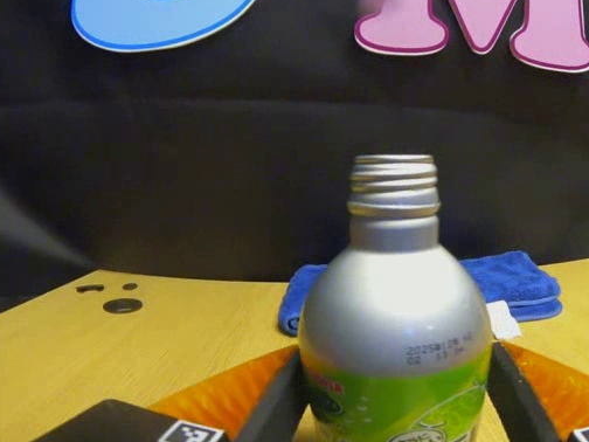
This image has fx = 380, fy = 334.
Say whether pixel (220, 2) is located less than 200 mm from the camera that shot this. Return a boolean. False
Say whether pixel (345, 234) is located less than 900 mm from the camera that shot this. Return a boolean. True
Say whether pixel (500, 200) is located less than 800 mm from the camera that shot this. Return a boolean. True
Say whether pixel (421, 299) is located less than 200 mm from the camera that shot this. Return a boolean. True
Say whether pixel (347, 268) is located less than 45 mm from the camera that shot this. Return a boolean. False
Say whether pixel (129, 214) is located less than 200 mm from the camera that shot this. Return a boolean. False
